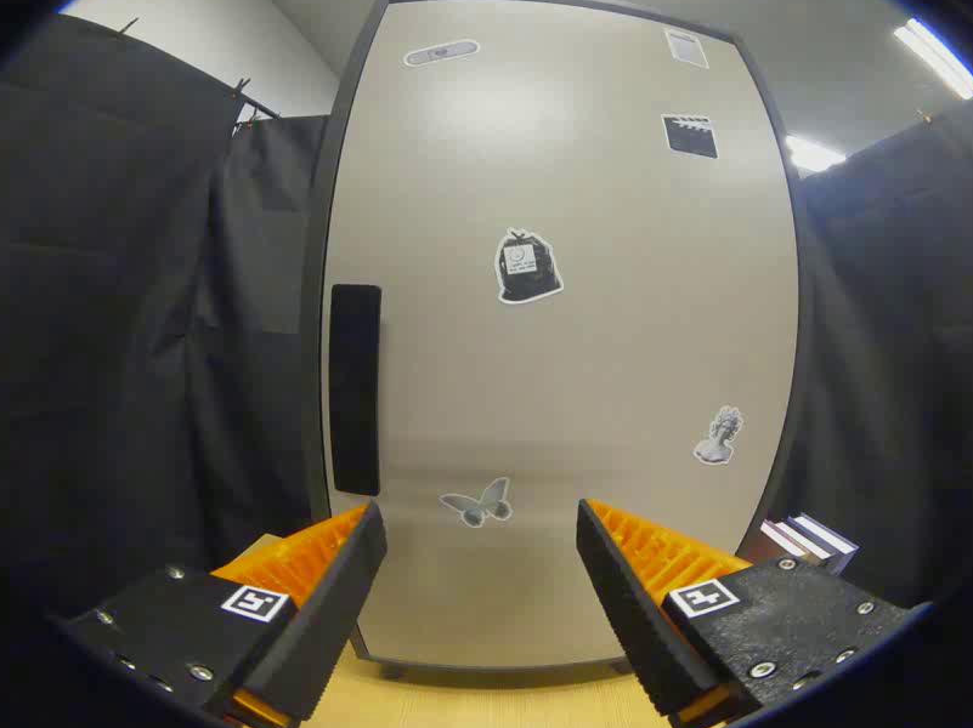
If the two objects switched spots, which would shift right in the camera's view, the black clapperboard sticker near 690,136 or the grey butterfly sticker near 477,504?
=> the grey butterfly sticker
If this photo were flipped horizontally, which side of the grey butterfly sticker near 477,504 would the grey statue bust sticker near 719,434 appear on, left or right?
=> left
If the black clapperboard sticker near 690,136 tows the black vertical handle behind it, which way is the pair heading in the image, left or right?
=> right
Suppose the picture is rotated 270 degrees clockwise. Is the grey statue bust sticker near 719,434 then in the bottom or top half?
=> top
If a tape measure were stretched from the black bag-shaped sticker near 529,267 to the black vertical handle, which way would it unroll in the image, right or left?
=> left
